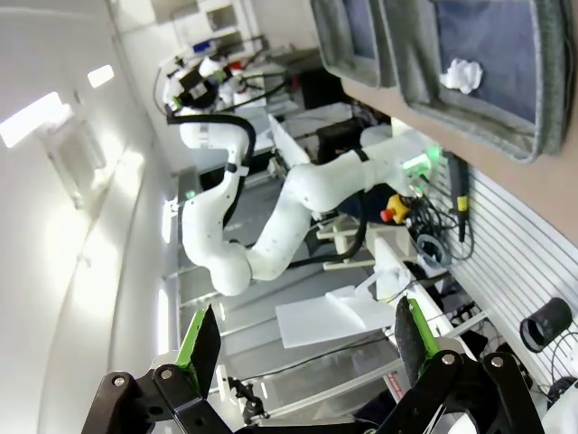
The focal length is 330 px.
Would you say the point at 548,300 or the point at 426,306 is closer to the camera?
the point at 548,300

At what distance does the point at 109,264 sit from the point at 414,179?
8.637 feet

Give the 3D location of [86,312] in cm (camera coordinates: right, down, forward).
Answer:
(-146.1, 62.2, 205.6)

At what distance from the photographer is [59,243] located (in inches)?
78.79

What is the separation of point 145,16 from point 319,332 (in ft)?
18.396

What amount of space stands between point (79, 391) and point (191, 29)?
17.185ft

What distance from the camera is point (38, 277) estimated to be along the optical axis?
1665mm

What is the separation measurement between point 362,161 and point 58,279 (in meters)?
2.095

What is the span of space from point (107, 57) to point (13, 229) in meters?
3.546

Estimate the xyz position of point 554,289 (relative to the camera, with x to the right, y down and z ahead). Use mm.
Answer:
(569, 133, 525)

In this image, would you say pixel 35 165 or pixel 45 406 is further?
pixel 35 165

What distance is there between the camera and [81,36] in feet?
10.307

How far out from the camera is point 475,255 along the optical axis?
80.5 centimetres

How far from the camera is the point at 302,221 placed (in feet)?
2.938

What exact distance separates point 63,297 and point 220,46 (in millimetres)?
4554

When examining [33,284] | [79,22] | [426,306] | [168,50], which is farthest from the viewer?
[168,50]

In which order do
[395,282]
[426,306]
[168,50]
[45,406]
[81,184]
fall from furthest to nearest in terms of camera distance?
1. [168,50]
2. [81,184]
3. [45,406]
4. [395,282]
5. [426,306]

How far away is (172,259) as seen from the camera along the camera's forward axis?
4151 millimetres

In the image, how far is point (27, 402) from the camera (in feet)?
3.779

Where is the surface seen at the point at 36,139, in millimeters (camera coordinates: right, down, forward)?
(-1965, -687, 2008)

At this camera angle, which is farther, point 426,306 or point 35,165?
point 35,165

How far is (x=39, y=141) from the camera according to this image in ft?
6.692

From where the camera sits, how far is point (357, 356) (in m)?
3.129
